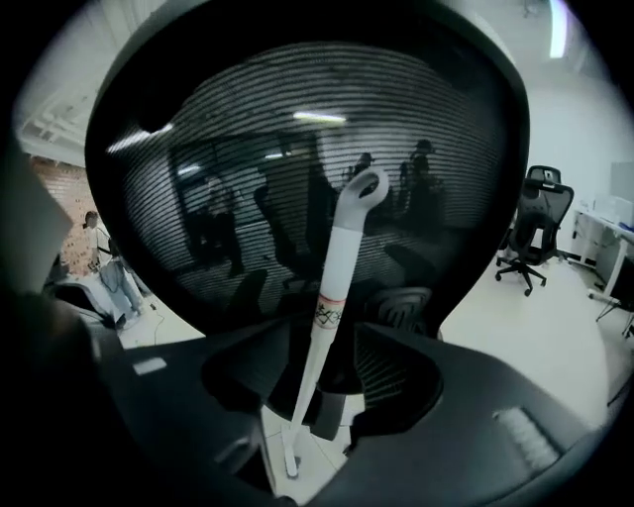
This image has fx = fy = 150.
What depth would a depth sensor at the camera report for the spot at (312, 111)? Reply in plain English.
Answer:
The spot at (312, 111) sits about 0.081 metres away.
